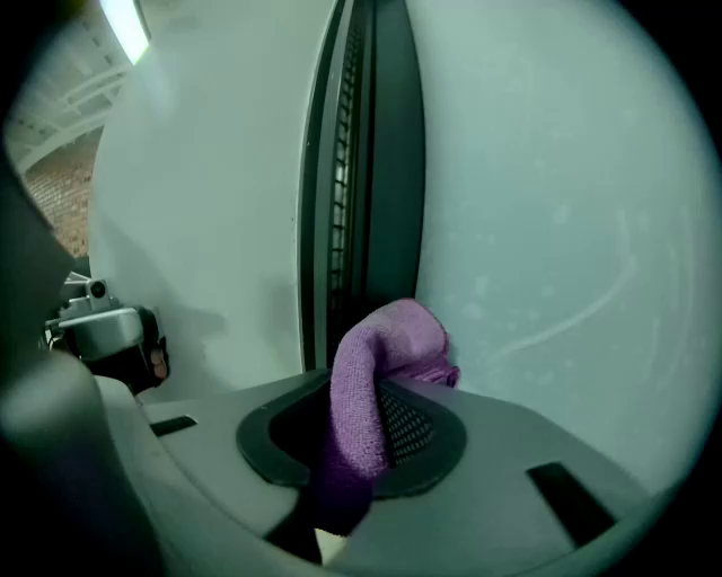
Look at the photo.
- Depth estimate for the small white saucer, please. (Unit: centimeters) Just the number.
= not in view
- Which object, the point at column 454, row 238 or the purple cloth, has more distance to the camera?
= point at column 454, row 238
